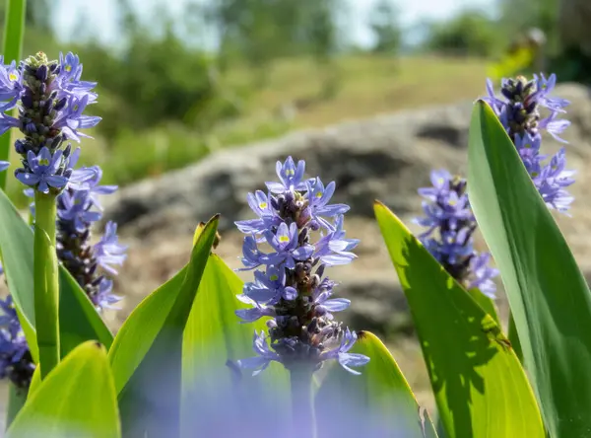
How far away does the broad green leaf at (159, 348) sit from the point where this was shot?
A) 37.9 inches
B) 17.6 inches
B

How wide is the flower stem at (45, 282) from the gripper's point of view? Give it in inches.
0.4 inches.

